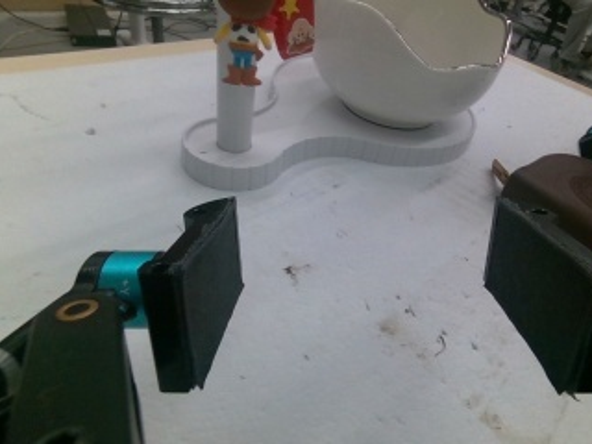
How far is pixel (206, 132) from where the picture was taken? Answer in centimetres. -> around 24.8 cm
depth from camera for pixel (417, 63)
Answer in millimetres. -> around 225 mm
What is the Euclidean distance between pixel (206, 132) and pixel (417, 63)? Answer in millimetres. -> around 131 mm
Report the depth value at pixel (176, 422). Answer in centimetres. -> around 13.4 cm
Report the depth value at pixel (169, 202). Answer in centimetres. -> around 21.4 cm
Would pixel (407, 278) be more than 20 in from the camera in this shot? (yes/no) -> no
